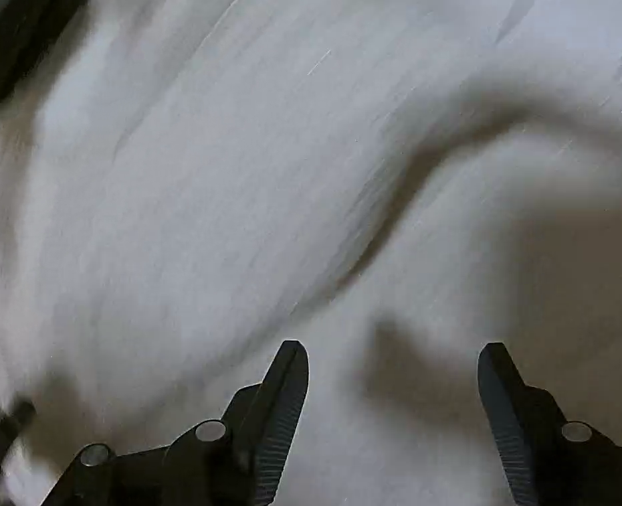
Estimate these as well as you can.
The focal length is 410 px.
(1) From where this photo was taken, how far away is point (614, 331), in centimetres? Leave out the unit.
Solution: 10.8
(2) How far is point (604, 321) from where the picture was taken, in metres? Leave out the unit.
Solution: 0.110
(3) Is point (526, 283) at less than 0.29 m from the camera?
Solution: Yes
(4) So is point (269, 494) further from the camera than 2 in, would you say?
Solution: Yes
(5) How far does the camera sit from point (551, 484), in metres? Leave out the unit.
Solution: 0.060
